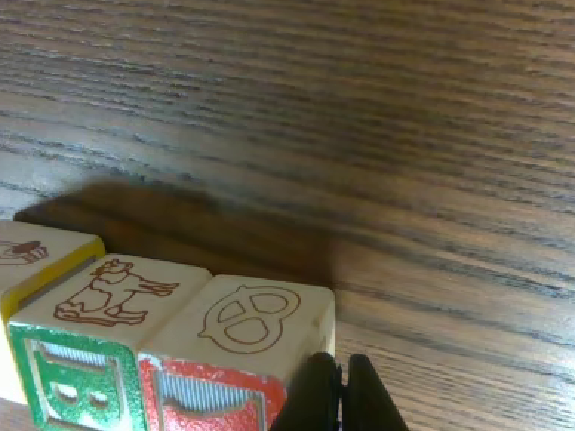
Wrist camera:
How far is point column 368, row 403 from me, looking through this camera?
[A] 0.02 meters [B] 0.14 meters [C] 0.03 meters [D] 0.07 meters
D
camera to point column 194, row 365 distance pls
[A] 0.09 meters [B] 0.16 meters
A
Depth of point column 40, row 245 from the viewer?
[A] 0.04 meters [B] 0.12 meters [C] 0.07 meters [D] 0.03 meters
B
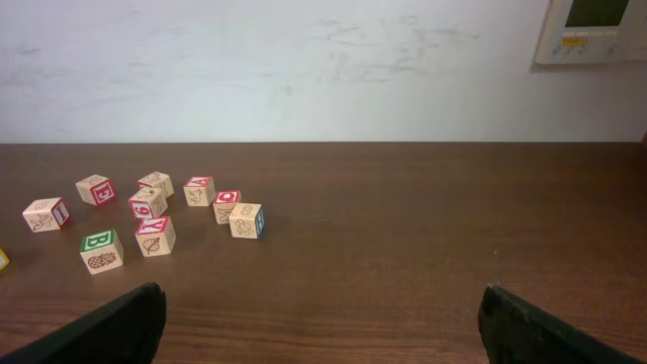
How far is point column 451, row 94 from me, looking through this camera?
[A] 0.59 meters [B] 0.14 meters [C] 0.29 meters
A
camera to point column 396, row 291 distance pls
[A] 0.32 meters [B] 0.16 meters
A
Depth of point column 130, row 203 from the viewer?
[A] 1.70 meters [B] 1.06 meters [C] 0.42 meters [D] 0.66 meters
C
